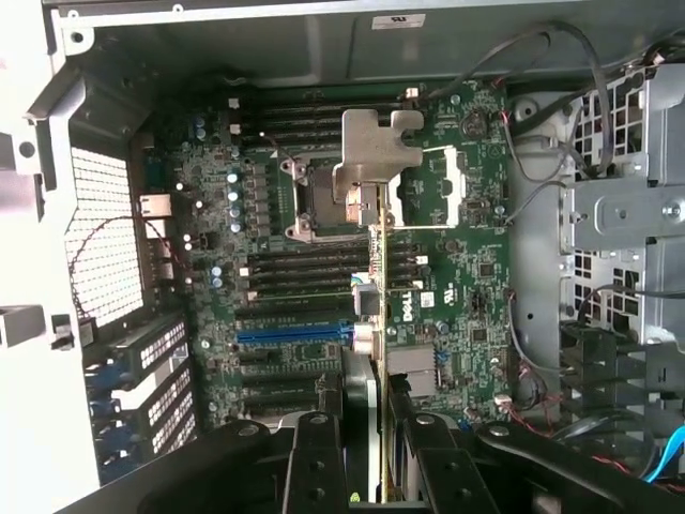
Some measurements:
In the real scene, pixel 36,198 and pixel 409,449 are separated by 40.5 cm, point to point.
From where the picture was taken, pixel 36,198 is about 36.7 cm away.
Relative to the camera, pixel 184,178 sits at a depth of 35.5 cm.
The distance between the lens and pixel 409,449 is 9.7 cm.
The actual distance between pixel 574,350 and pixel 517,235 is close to 11.6 cm.
